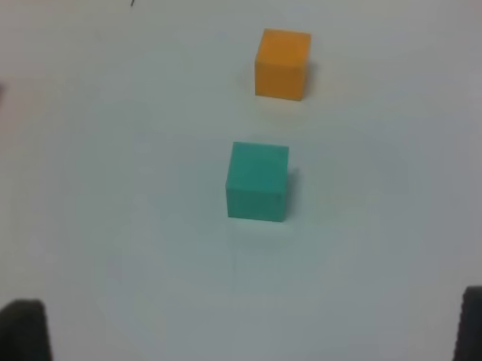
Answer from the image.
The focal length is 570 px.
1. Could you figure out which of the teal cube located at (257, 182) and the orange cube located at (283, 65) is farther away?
the orange cube
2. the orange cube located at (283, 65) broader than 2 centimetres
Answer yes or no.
yes
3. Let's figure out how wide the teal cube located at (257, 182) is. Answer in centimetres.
4 centimetres
